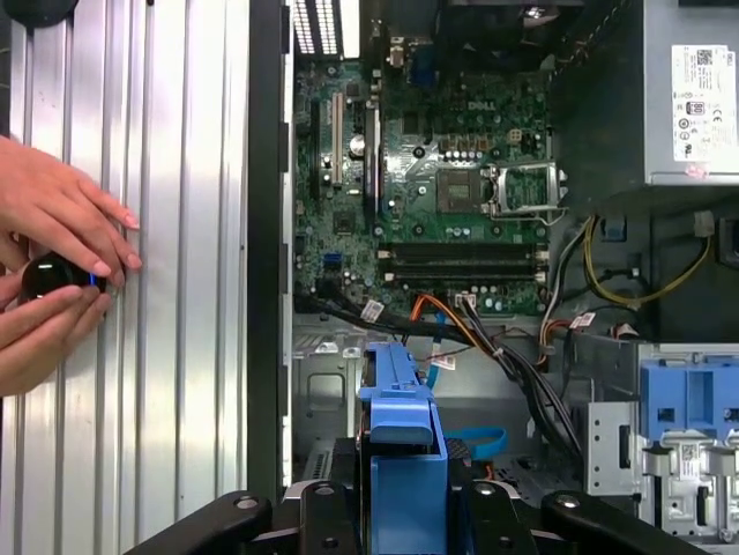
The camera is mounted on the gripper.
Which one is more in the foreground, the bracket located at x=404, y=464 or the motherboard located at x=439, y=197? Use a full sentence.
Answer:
Of the bracket located at x=404, y=464 and the motherboard located at x=439, y=197, the shallower in depth is the bracket.
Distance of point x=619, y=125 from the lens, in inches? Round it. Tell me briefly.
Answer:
The range from the camera to point x=619, y=125 is 13 inches.
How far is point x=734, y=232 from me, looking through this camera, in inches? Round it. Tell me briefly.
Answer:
The distance from the camera to point x=734, y=232 is 12 inches.
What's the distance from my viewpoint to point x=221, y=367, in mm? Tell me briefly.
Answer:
Point x=221, y=367 has a depth from the camera of 455 millimetres.
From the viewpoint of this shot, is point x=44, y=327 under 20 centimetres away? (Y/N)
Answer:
N
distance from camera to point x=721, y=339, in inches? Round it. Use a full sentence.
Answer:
From the viewpoint of this photo, point x=721, y=339 is 14 inches away.
